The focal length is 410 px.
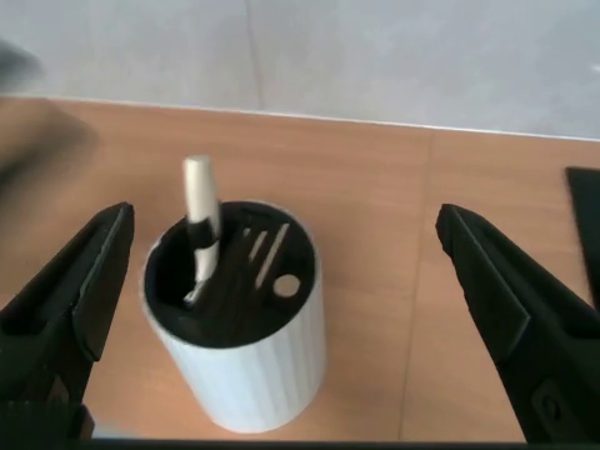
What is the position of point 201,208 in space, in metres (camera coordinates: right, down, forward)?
(-0.076, -0.013, 0.309)

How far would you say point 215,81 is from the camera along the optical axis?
0.700 m

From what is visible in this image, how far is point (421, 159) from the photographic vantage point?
0.648m

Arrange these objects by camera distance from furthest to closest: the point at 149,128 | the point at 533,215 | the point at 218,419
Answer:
the point at 149,128
the point at 533,215
the point at 218,419

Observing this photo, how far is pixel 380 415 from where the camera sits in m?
0.407

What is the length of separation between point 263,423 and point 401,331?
17.9 centimetres

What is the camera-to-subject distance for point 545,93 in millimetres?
581

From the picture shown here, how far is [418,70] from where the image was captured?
1.961 feet

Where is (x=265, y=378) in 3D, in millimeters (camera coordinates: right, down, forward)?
(-30, 130, 344)

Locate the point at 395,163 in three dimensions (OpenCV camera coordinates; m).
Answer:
(0.145, -0.096, 0.653)

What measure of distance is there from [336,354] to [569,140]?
475 millimetres

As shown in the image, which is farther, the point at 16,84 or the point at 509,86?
the point at 16,84

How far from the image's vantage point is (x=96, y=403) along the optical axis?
0.428 metres

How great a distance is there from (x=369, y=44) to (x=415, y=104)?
118mm

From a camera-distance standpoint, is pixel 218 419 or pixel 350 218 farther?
pixel 350 218

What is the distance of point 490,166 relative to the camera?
0.616m

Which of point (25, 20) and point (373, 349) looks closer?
point (373, 349)

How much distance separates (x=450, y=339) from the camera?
0.454 m

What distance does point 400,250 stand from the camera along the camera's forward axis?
0.543 metres

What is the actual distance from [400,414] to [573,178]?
1.345ft

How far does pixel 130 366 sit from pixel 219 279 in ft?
0.715

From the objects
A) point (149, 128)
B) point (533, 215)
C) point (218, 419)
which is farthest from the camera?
point (149, 128)

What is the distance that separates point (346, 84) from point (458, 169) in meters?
0.209
